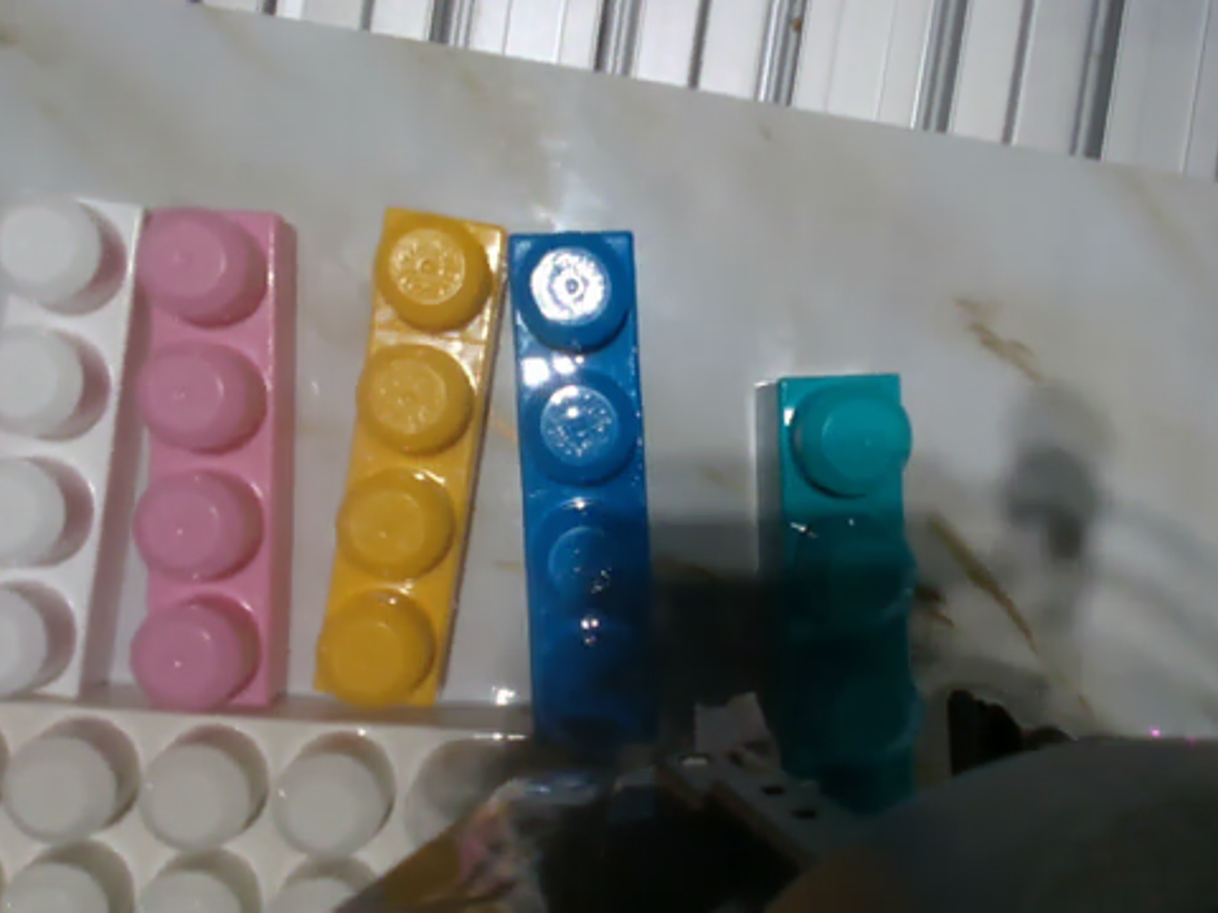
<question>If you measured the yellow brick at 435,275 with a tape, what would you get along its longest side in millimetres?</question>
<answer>119</answer>
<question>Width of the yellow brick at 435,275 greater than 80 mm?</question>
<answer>no</answer>
